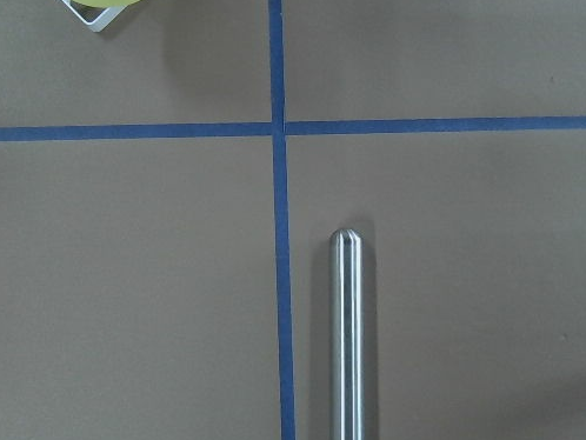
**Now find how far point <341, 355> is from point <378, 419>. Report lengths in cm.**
5.8 cm

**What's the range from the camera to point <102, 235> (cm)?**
39.0 cm

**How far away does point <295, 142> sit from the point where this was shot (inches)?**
15.6 in

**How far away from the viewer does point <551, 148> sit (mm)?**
400 mm

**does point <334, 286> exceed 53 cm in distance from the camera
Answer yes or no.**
no

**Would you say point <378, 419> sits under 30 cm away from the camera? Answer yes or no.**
no

